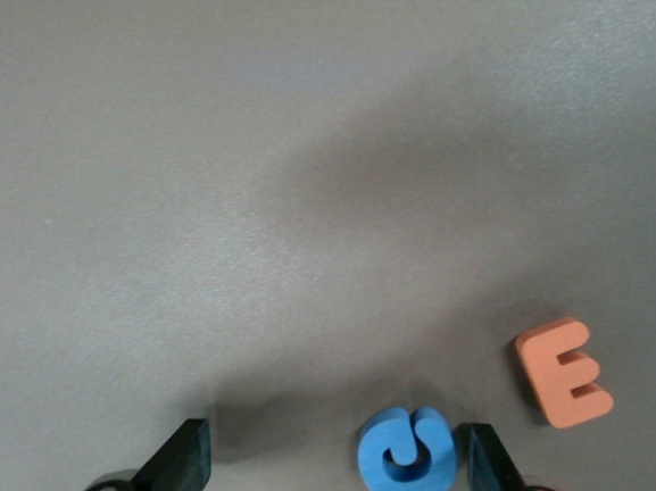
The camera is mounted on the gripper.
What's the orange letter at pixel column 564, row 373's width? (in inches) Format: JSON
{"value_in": 0.8}
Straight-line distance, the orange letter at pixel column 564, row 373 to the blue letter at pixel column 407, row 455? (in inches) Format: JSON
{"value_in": 2.2}
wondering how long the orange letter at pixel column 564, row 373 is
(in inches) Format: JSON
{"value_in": 1.3}
